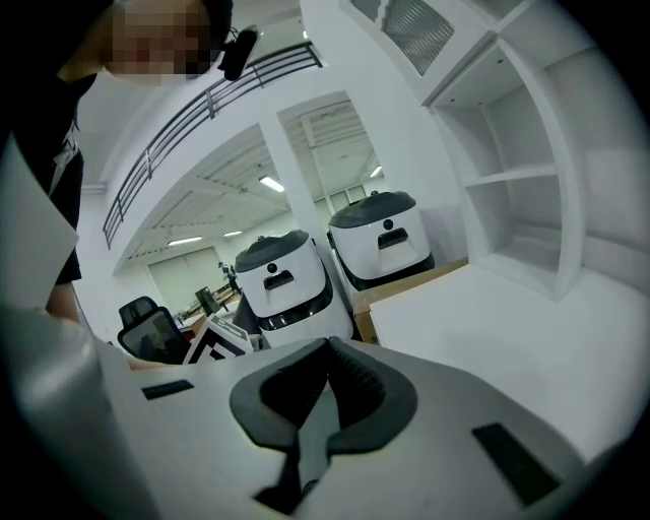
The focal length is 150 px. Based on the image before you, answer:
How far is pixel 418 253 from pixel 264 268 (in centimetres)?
85.4

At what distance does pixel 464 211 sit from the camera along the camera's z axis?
0.36m

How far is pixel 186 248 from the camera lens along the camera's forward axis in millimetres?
4065

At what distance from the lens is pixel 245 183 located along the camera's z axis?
292.3 cm

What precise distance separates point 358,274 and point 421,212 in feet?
2.32

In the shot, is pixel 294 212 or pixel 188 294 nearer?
pixel 294 212

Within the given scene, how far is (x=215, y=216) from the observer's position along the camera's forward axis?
12.427 feet

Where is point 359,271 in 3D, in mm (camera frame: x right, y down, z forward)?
(167, 50, 835)

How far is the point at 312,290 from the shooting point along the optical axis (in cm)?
89.4

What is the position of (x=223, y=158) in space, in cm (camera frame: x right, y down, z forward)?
(-150.6, -149.5, 171.9)

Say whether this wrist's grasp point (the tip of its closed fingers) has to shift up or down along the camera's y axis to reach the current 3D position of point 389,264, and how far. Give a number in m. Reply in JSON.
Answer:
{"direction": "up", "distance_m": 0.043}

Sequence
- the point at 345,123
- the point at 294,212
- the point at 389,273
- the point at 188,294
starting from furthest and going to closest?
the point at 188,294 → the point at 345,123 → the point at 294,212 → the point at 389,273

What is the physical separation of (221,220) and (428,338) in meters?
5.60

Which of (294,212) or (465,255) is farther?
(294,212)

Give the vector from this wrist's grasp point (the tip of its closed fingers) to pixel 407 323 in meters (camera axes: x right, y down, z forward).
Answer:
(0.189, 0.087, 0.213)

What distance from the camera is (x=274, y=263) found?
2.678 feet

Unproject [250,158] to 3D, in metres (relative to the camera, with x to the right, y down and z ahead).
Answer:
(-1.337, -1.776, 2.179)

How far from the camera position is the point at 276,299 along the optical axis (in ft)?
2.84

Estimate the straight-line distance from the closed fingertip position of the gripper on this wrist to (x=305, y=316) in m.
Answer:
0.85

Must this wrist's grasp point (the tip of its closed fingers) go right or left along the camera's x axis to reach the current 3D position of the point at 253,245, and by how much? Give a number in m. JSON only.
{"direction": "left", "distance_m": 0.416}

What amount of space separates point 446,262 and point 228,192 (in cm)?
369.2

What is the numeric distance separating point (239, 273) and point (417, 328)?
89.5 centimetres

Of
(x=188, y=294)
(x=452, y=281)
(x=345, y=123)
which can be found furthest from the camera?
(x=188, y=294)

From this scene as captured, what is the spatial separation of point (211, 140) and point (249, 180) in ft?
5.44

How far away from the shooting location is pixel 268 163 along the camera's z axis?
8.417 ft

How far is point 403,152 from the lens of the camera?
35.62 inches

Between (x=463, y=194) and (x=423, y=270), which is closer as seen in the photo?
(x=463, y=194)
